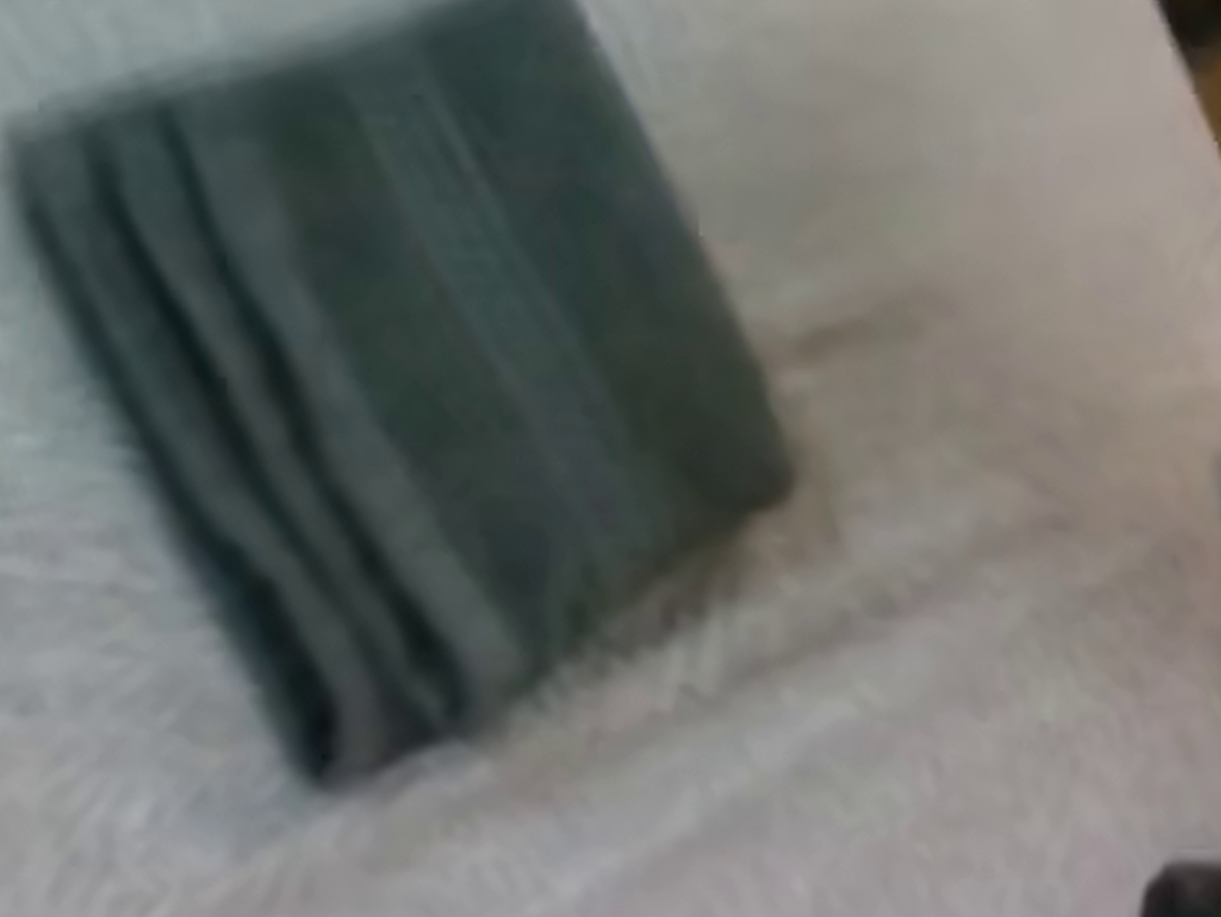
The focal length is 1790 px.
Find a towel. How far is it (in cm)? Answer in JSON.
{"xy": [387, 284], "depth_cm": 35.7}
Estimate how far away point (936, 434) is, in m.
0.452
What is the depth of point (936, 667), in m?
0.428
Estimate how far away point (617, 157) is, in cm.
40.9
